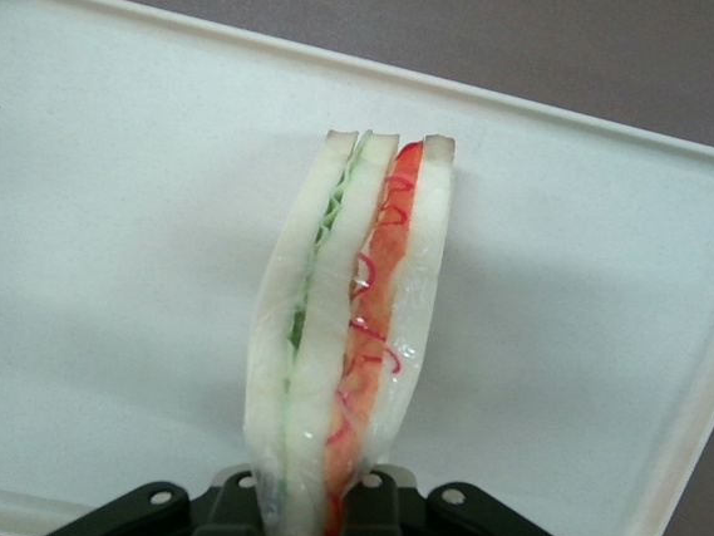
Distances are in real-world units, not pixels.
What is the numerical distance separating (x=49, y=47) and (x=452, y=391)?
235 mm

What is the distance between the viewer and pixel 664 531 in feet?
0.830

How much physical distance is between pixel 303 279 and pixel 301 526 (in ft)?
0.198

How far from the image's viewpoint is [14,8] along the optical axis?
0.672 feet

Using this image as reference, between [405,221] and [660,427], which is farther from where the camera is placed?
[660,427]

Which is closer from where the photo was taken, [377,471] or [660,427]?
[377,471]

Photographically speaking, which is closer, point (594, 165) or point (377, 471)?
point (377, 471)

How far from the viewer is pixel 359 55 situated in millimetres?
206

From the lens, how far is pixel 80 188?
0.723 ft

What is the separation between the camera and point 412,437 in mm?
243

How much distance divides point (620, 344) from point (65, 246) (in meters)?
0.266

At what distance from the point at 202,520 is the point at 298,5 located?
0.624 ft

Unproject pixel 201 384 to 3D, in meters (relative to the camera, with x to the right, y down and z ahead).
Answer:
(-0.077, 0.058, 0.240)

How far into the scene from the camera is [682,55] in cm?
20.3

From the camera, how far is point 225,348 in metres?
0.235

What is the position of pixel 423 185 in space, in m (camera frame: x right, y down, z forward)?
(0.021, -0.025, 0.151)

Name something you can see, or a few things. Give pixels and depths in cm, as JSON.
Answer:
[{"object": "tray", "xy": [107, 231], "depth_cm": 22.4}, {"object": "sandwich", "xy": [344, 345], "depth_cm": 12.3}]

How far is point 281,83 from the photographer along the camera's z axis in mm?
209
